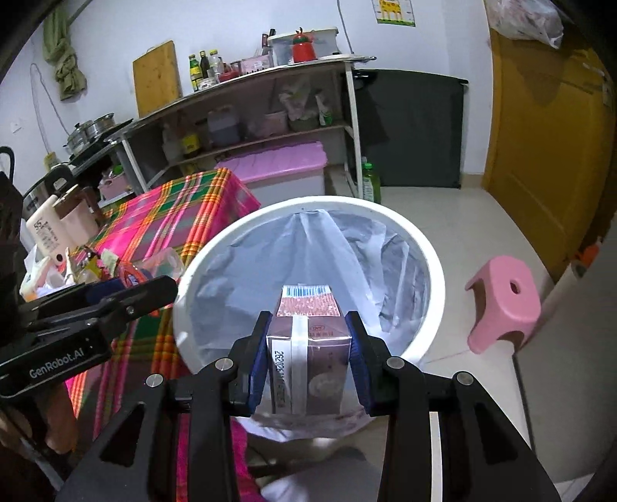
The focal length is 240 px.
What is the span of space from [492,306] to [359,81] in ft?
3.762

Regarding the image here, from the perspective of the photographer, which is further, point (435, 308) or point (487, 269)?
point (487, 269)

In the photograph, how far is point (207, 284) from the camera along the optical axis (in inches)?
9.45

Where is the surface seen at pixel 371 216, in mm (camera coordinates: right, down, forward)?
(73, -49, 257)

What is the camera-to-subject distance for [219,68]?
2.667ft

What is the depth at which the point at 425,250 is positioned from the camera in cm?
19.2

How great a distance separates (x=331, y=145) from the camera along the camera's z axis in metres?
1.248

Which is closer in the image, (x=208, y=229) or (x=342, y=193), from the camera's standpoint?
(x=208, y=229)

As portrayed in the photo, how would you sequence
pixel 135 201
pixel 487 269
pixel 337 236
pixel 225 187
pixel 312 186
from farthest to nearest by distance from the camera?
pixel 312 186, pixel 487 269, pixel 135 201, pixel 225 187, pixel 337 236

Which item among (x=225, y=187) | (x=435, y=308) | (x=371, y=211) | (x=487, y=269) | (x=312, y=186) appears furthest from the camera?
(x=312, y=186)

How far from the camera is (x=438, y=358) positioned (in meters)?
0.574

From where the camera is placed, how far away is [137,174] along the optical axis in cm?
85.8

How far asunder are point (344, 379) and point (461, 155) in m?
1.470

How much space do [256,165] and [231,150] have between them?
0.321 m

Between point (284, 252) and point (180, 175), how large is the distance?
1283 millimetres

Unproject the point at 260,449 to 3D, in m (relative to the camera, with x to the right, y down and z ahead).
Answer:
(-0.124, 0.505, 0.478)

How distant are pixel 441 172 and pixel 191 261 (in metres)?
1.367

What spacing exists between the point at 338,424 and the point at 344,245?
20.9 cm

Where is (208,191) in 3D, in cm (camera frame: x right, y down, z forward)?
(-17.5, -12.2, 38.6)

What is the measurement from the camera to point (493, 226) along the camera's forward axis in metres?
0.911

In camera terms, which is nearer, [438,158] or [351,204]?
[351,204]

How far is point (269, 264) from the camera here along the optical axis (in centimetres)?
30.1

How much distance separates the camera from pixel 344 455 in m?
0.441
